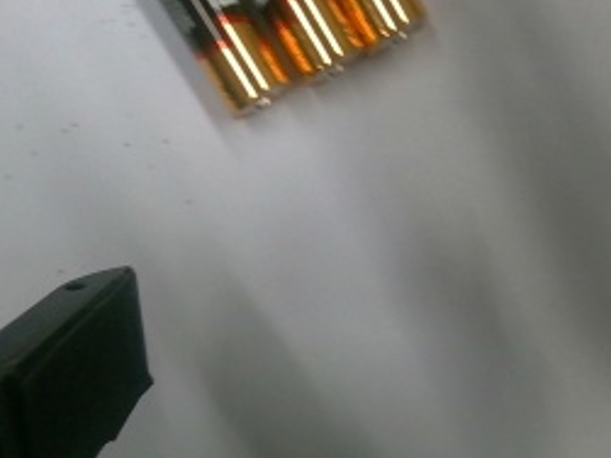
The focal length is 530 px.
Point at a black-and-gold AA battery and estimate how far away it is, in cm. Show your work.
Pixel: (239, 59)
Opposite edges: (196, 52), (251, 17)
Span in the image = sqrt((251 - 196)^2 + (52 - 17)^2) = 65 px
Physical span: about 1.3 cm
Depth = focal length * physical span / span in the image = 530 * 1.3 / 65 = 10.6 cm
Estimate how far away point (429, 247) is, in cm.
11.9
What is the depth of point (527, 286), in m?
0.122
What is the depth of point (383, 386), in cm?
12.2
